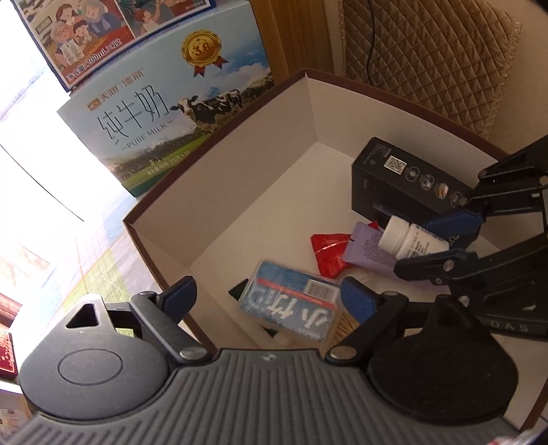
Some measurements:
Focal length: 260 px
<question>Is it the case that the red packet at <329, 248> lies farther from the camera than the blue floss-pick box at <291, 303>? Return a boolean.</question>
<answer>true</answer>
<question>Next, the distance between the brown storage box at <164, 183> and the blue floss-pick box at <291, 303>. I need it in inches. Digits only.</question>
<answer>5.7</answer>
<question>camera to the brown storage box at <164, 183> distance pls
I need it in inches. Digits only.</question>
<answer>8.1</answer>
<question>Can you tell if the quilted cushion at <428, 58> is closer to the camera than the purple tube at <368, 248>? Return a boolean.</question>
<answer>false</answer>
